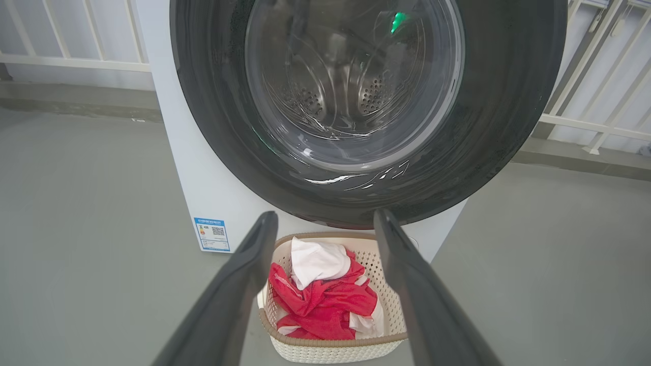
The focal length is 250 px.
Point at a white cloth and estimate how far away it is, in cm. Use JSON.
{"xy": [319, 258], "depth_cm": 51.9}
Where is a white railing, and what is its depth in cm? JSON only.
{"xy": [116, 64], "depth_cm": 102.0}
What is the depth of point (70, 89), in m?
1.077
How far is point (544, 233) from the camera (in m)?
0.970
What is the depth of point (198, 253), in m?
0.612
